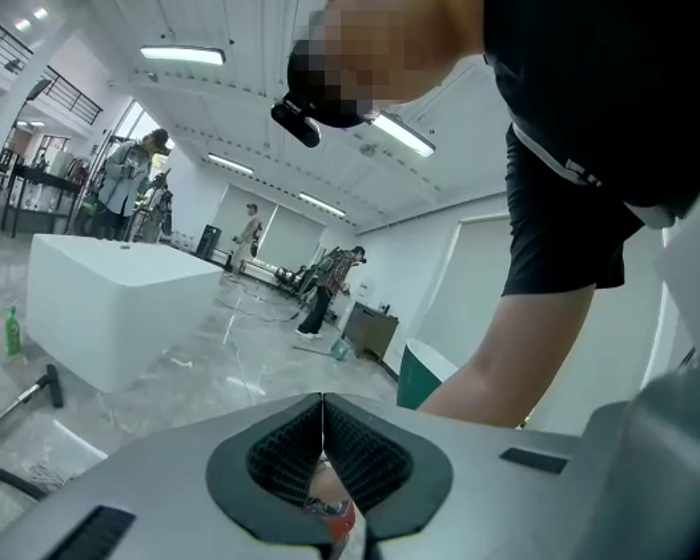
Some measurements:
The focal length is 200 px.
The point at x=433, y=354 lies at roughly 2076 mm from the camera.
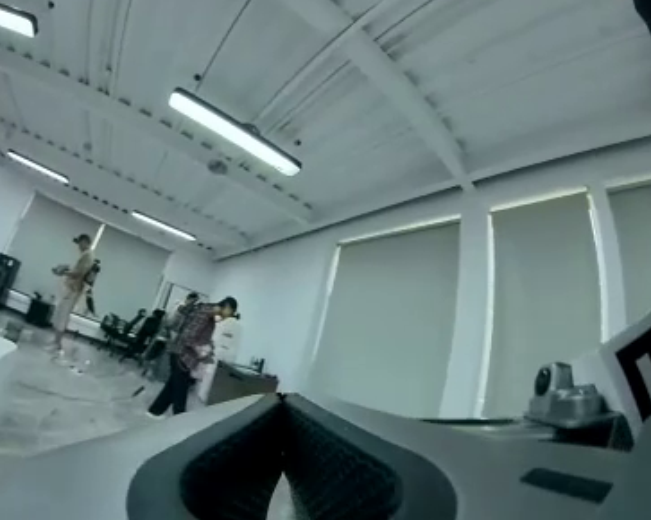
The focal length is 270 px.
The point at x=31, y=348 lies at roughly 2259 mm from the camera.
